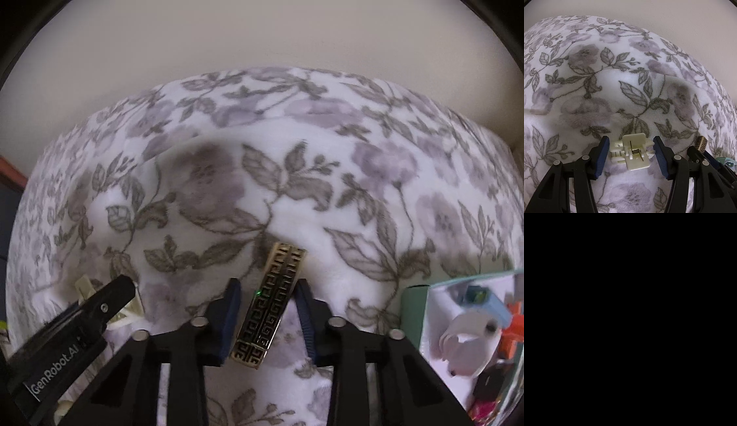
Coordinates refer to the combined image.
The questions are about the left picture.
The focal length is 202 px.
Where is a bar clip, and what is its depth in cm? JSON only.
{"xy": [271, 307], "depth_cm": 11.3}
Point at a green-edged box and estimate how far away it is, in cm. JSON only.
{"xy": [418, 315], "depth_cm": 8.9}
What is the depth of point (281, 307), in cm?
11.3
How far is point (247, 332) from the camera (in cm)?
10.8
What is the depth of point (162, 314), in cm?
12.9
